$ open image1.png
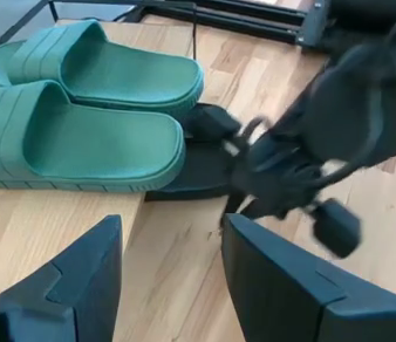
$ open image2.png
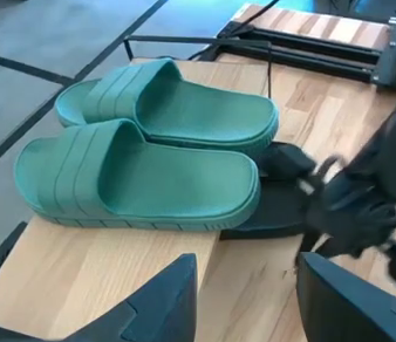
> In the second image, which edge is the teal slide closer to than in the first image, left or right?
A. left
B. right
B. right
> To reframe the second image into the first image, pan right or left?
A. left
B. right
B. right
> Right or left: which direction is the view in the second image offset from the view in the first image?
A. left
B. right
A. left
